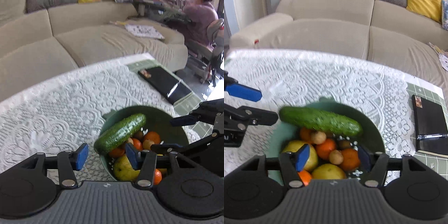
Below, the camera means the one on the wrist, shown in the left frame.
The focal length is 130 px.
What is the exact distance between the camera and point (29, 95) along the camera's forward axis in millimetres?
414

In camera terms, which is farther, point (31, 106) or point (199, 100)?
point (199, 100)

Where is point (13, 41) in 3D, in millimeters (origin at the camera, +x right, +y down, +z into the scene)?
(-808, -595, 711)

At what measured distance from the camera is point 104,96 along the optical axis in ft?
1.395

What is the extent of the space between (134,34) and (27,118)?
89.1 centimetres

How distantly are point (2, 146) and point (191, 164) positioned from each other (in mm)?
448

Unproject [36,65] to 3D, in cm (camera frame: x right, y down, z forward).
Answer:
(-38.5, -24.2, 55.2)

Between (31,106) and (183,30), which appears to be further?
(183,30)

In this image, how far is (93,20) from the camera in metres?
1.001

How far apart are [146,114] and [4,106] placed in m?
0.509

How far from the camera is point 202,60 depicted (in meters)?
1.574

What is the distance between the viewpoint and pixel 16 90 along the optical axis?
0.442 meters

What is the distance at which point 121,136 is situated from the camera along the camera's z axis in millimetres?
229

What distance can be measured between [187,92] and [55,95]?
509 mm

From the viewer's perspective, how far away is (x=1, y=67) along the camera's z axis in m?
0.550

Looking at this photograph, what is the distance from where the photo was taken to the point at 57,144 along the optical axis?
308mm

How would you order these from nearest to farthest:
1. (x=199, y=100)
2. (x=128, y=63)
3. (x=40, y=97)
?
(x=40, y=97) → (x=199, y=100) → (x=128, y=63)

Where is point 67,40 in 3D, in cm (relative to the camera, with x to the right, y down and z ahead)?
(-30.2, -49.6, 75.0)

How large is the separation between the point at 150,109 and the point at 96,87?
0.739 ft

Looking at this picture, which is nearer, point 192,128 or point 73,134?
point 73,134

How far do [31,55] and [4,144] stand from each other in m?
0.592

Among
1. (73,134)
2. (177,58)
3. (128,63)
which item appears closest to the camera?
(73,134)

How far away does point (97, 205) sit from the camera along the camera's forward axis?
45 millimetres
